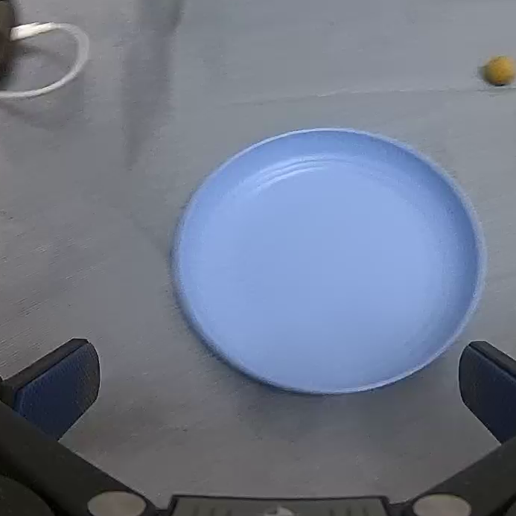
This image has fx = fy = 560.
Grasp planning: width of the blue plate located at <329, 256>?

approximately 200 mm

distance the blue plate located at <329, 256> and the small yellow fruit located at <499, 71>

approximately 246 mm

Which one is farther, camera-wise: the blue plate located at <329, 256> or the small yellow fruit located at <499, 71>?

the small yellow fruit

